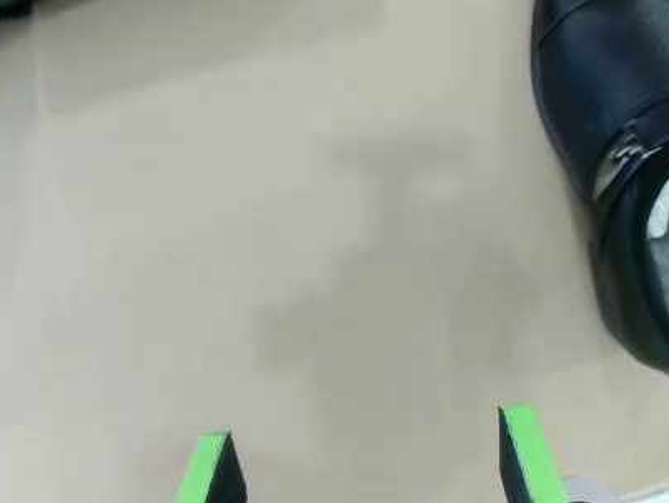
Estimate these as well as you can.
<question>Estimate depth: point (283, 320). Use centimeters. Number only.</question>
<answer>35.9</answer>
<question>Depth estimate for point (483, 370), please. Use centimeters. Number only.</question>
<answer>35.5</answer>
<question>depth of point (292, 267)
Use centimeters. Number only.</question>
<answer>35.6</answer>
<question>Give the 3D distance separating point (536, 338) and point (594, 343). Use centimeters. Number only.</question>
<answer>3.9</answer>
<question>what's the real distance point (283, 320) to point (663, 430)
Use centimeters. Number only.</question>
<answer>26.2</answer>
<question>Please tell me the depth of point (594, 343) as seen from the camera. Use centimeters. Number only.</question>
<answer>35.0</answer>
